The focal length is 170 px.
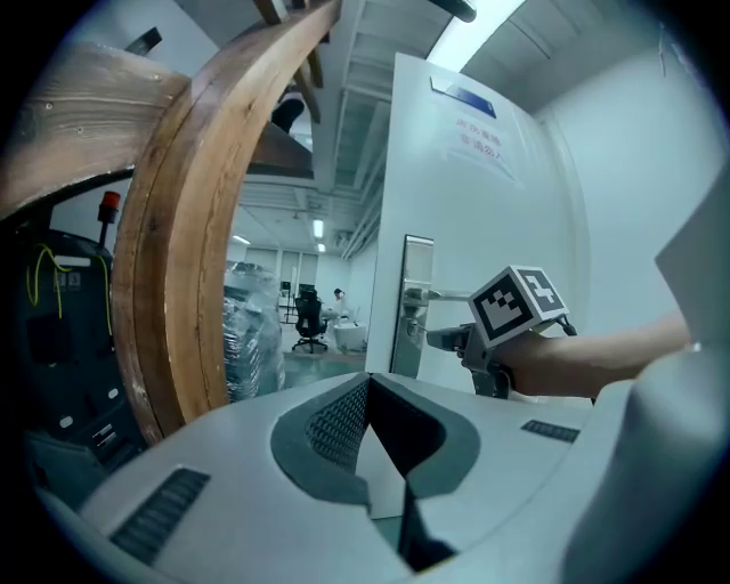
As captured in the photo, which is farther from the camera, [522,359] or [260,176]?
[260,176]

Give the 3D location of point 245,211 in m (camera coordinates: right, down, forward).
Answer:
(-2.540, -1.654, 2.986)

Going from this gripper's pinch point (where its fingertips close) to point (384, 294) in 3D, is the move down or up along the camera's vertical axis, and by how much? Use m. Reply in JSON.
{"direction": "up", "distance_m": 0.044}

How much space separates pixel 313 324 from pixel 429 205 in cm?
278.5

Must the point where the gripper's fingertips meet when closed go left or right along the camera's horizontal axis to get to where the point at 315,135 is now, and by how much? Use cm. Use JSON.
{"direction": "left", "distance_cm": 46.3}

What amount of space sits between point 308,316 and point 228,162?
2.771 meters

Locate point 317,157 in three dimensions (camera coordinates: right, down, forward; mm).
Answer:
(-516, -1383, 1500)

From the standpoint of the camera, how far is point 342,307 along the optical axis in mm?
3563

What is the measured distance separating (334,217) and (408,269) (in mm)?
3134

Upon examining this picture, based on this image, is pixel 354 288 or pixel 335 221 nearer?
pixel 335 221

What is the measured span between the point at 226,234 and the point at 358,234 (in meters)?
3.123

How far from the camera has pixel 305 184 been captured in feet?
6.653

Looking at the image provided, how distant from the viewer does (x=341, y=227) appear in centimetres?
321.3

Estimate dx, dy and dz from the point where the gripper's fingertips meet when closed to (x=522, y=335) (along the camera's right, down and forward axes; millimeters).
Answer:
(149, -7, 26)

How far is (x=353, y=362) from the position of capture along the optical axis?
255.7 cm

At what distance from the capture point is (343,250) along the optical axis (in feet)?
11.533

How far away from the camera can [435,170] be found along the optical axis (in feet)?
1.199

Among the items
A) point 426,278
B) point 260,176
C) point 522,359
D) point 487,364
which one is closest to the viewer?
point 522,359

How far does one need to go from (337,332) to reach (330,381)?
123.71 inches

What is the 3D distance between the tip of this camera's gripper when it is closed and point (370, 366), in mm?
277

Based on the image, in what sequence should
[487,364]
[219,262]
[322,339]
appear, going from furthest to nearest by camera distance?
[322,339] → [219,262] → [487,364]

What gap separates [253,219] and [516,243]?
13.897 ft

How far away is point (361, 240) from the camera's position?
3.268m

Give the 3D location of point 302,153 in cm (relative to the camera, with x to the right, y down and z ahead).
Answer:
(-52.6, -112.2, 114.1)

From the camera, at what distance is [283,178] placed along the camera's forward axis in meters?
1.871

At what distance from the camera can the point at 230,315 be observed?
0.579m

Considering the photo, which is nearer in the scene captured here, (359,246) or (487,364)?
(487,364)
